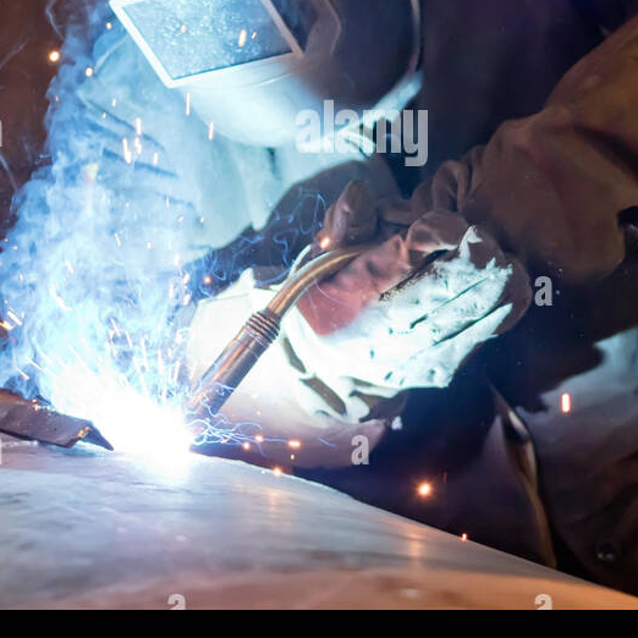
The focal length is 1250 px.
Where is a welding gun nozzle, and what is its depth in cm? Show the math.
Pixel: (260, 334)
Edge pixels: (186, 417), (347, 247)
Size in pixels = √((347 - 186)² + (417 - 247)²) = 234 px
Real size ≈ 17.5 cm
Depth = focal length × real size / size in pixels = 1250 × 17.5 / 234 = 93.5 cm
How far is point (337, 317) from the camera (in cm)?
94.4
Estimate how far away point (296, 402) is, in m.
1.035
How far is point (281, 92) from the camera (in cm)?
99.6
